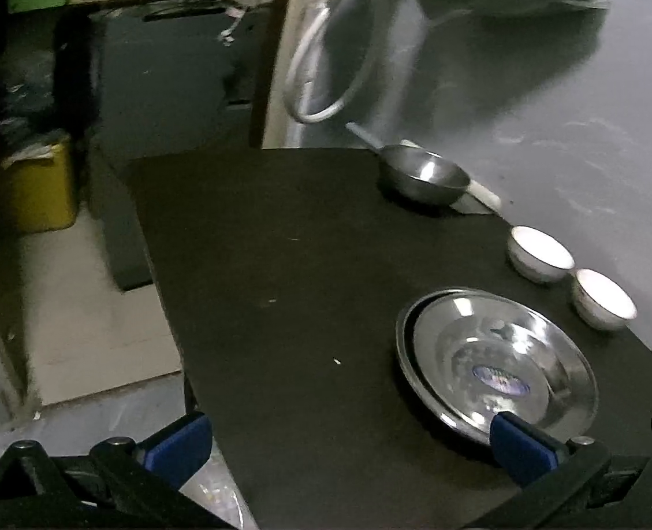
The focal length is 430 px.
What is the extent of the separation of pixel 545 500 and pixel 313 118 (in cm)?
80.0

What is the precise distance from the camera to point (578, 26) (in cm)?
44.1

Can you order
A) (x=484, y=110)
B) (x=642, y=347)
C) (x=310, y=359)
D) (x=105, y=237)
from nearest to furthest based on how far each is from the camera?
(x=310, y=359) → (x=642, y=347) → (x=484, y=110) → (x=105, y=237)

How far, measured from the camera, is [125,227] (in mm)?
1254

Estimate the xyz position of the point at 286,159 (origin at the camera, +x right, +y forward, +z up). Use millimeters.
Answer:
(-56, 605, 151)

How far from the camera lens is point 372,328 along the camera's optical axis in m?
0.35

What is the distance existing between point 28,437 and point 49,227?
0.95 meters

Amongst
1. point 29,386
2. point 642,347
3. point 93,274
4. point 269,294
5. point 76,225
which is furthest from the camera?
point 76,225

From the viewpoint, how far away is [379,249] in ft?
1.50

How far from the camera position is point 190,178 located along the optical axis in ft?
1.66

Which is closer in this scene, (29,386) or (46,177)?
(29,386)

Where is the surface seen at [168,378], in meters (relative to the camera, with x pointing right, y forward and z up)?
(-0.458, 1.165, -0.316)

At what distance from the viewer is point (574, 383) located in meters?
0.31

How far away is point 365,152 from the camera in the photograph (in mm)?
699

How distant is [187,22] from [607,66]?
945 mm

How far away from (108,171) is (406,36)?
2.813 ft

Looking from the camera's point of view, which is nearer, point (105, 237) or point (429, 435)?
point (429, 435)

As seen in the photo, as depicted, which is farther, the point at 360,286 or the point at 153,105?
the point at 153,105

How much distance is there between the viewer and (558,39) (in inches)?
18.60

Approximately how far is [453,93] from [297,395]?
57.4 centimetres

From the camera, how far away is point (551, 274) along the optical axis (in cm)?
44.9

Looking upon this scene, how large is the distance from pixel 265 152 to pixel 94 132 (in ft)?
2.46

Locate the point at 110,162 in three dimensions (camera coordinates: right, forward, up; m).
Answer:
(-0.600, 1.084, 0.297)
